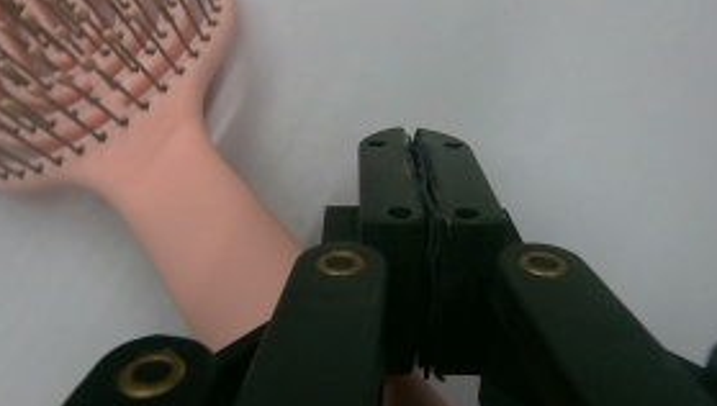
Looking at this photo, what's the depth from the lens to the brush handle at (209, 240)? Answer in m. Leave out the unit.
0.102
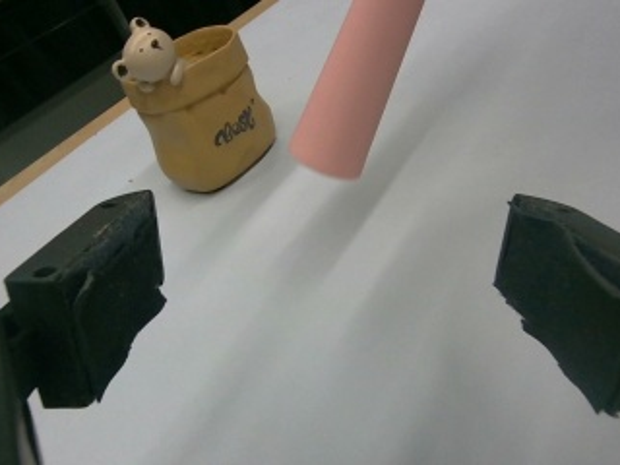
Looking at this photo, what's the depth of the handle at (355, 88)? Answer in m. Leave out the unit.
0.158
